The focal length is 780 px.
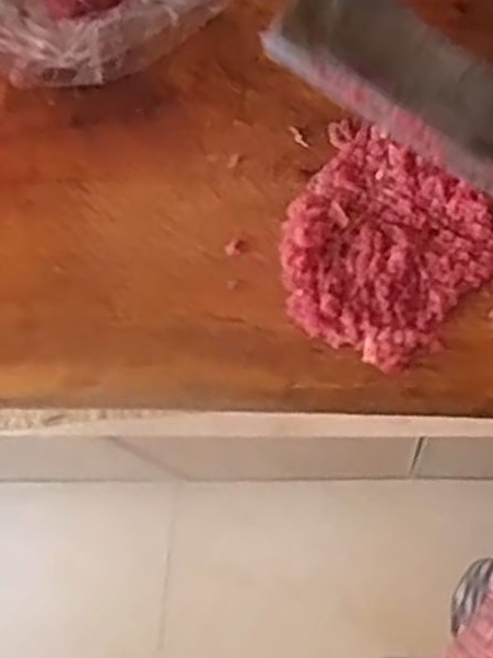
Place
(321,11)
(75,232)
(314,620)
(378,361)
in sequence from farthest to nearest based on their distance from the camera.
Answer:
(314,620)
(75,232)
(378,361)
(321,11)

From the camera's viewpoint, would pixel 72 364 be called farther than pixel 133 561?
No

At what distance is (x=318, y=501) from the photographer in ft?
4.193

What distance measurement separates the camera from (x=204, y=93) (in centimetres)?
56.7

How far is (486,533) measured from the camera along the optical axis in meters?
1.203

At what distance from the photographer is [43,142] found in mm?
574

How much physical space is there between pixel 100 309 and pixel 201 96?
0.170 meters

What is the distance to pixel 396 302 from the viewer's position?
50.2 centimetres

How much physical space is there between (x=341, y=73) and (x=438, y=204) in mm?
130

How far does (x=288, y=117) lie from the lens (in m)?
0.556

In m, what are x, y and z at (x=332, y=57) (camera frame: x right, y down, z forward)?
(0.047, -0.150, 0.413)

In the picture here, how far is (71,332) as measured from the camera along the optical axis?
1.753 ft

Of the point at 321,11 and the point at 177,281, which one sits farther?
the point at 177,281

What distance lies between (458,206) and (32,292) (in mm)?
288

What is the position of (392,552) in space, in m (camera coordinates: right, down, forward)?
(0.230, 0.337, 1.250)

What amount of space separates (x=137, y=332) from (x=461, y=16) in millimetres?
334

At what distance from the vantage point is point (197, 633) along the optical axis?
4.225ft

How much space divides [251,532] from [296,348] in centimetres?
84.0

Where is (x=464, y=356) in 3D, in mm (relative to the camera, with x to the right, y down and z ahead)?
(138, 17, 491)

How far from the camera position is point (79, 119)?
57.7cm

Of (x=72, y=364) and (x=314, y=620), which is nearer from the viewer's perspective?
(x=72, y=364)

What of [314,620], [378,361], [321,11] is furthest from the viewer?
[314,620]

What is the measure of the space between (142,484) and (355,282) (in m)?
0.885
